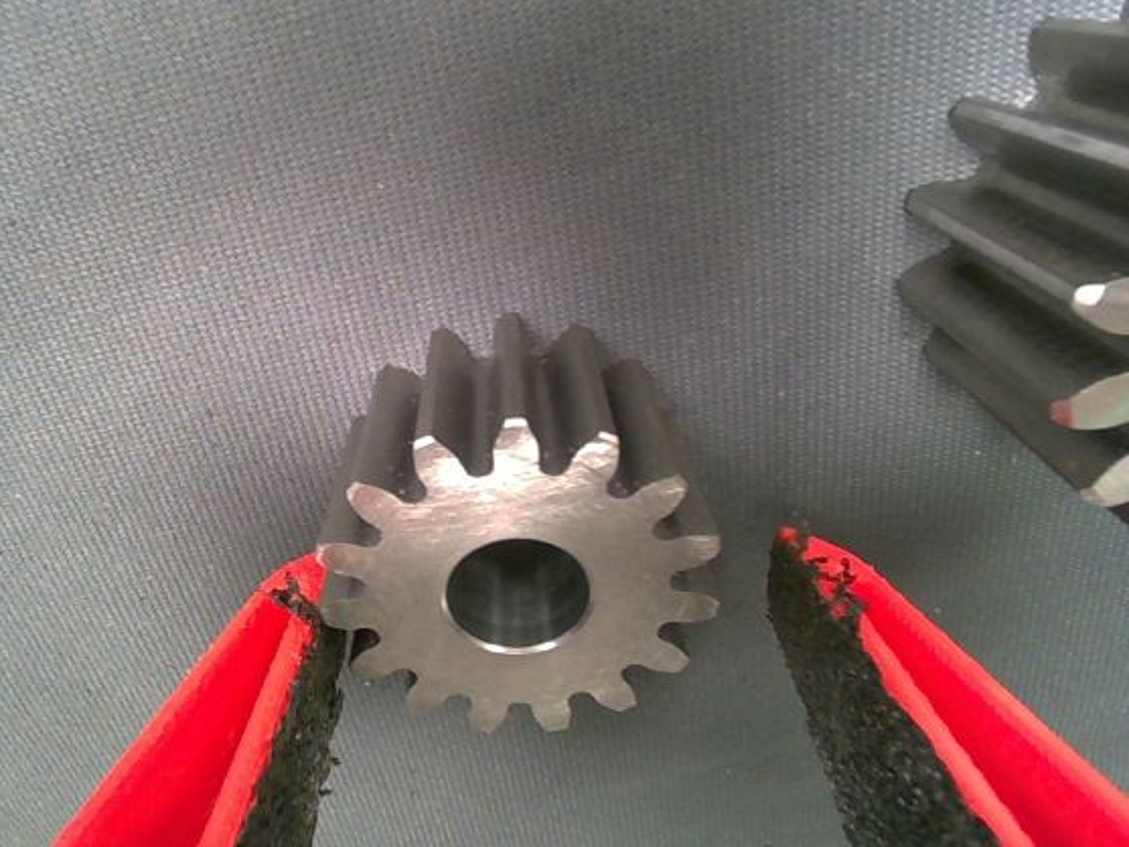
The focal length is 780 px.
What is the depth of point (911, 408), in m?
0.099
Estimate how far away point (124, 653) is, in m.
0.118
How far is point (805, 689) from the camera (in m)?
0.085
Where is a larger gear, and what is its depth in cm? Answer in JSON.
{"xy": [517, 527], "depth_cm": 7.3}
